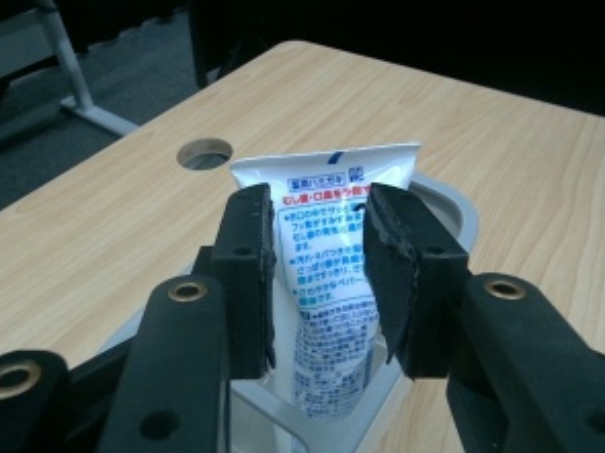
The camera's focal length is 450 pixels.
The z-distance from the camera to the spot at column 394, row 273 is 8.9 cm.
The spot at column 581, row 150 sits 39.3 cm from the camera.
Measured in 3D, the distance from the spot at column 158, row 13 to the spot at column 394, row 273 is 264.1 cm.
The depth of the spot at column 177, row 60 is 204.5 cm.
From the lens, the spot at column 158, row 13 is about 233.8 cm away.
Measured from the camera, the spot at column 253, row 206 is 9.9 cm away.
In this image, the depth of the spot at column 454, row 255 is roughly 7.9 cm.
